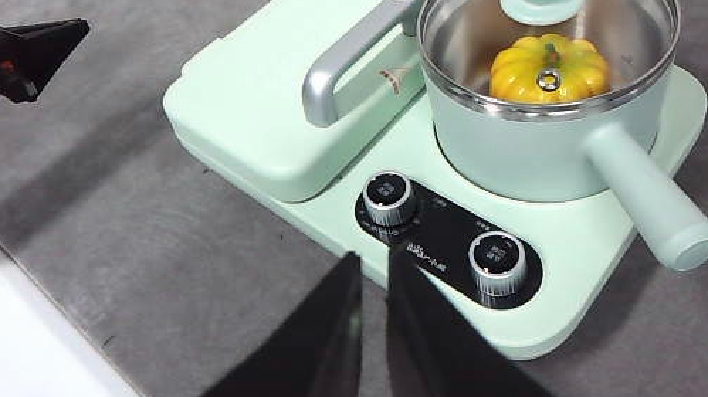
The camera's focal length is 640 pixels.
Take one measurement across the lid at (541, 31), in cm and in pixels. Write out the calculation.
True size: about 15.2 cm
Opposite edges: (419, 31), (677, 31)
Size in the image = 677 - 419 = 258 px
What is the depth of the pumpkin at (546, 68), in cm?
41.4
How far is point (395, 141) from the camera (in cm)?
47.3
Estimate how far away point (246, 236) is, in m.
0.507
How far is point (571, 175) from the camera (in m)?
0.389
